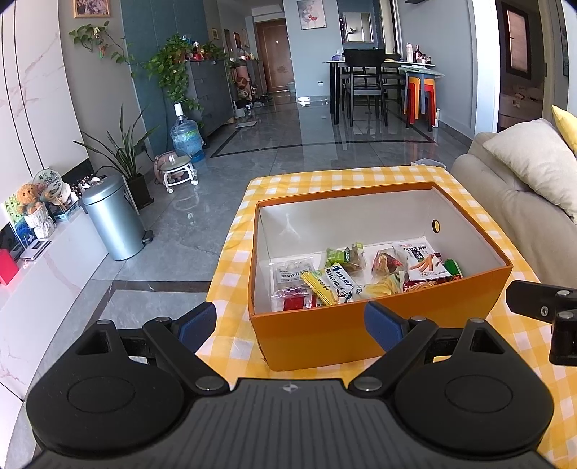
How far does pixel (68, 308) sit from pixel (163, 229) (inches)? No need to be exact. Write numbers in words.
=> Twenty-eight inches.
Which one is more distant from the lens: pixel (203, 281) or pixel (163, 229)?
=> Pixel (163, 229).
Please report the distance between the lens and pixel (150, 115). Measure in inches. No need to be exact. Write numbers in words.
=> Seventy-nine inches.
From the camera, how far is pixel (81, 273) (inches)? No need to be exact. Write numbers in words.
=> Forty-two inches.
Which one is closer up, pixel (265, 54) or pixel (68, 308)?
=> Pixel (68, 308).
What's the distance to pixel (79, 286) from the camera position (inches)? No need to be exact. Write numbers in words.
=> Forty-one inches.
